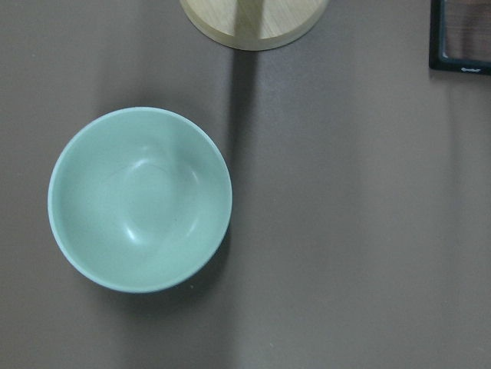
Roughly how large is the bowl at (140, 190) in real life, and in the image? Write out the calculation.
Actual size ≈ 13.4 cm
Edges: (47, 199), (231, 199)
Size in pixels = 231 − 47 = 184 px
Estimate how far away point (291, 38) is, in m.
0.331
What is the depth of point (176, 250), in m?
0.298
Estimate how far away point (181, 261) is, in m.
0.279
